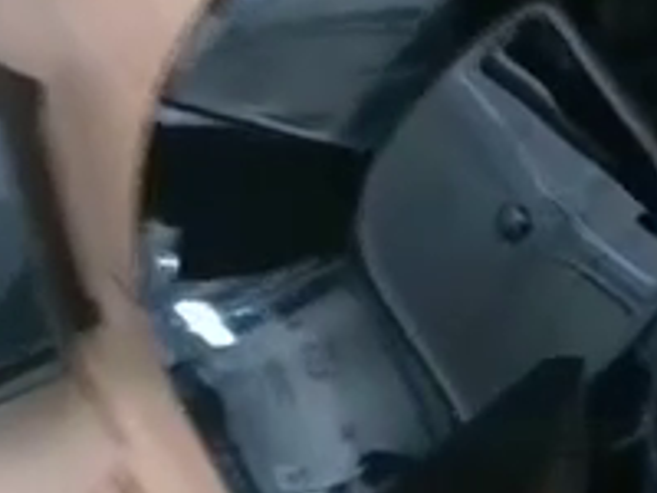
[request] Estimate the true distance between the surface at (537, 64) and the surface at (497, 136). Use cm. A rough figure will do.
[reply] Looks like 1 cm.
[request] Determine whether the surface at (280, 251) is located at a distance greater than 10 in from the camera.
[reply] no
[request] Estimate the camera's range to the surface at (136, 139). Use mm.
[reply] 194 mm, roughly.
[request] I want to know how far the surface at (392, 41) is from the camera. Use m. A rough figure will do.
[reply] Estimated at 0.14 m.
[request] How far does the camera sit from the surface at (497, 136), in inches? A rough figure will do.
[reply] Looks like 5 in.
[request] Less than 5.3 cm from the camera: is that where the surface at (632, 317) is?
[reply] no
